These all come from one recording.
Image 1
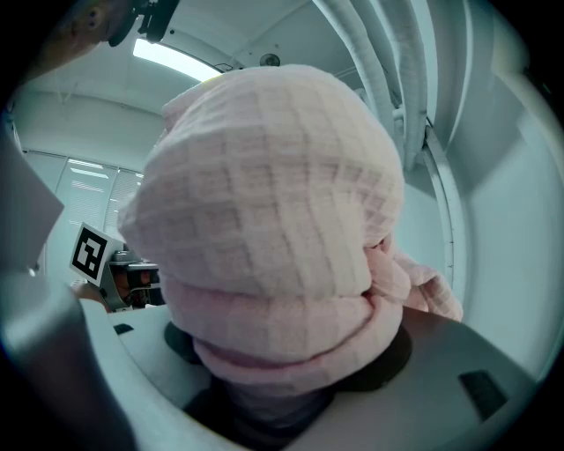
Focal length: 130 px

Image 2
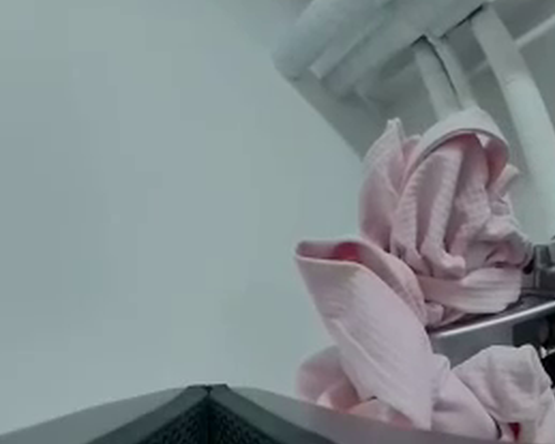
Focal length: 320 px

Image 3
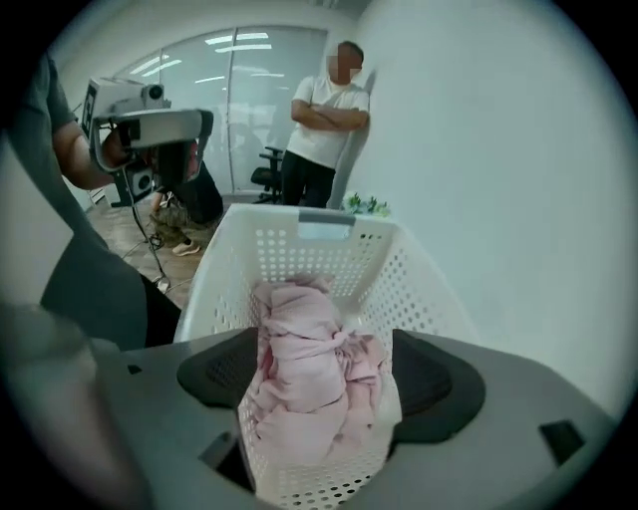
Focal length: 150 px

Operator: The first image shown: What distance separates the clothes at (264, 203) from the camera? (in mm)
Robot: 55
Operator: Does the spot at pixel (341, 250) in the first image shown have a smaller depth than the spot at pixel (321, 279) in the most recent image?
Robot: Yes.
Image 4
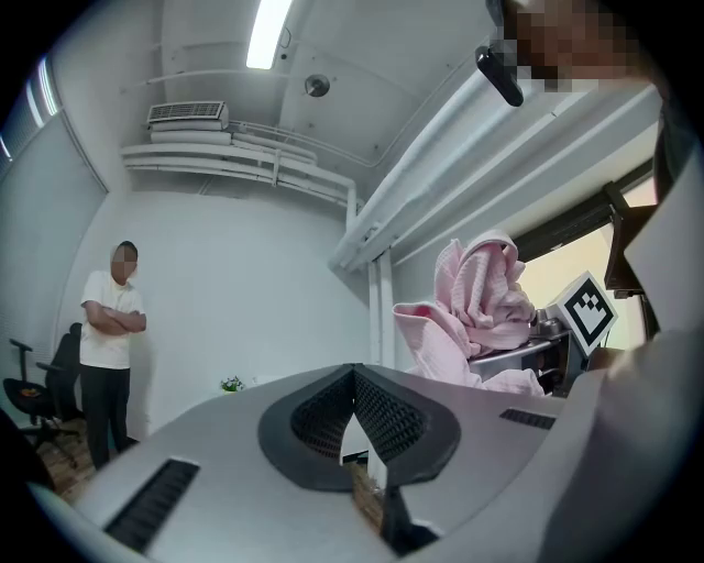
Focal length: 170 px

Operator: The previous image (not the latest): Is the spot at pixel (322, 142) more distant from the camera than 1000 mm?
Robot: No.
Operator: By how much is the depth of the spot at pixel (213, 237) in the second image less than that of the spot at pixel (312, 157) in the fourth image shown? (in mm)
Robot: 294
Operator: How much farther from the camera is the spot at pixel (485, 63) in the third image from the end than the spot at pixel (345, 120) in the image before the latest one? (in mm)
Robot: 202
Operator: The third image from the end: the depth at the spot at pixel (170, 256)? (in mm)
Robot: 570
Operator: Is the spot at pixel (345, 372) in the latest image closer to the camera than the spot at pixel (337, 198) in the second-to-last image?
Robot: Yes.
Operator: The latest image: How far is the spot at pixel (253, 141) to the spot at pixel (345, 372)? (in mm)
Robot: 1371
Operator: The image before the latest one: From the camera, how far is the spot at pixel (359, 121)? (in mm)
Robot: 657
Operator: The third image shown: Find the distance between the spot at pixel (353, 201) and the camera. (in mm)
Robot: 414
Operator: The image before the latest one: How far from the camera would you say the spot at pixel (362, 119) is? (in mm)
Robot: 653
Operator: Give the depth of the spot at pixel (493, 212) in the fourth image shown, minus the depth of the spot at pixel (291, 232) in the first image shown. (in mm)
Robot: 569
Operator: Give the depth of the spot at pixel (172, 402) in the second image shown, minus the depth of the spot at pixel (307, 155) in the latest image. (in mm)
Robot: -833
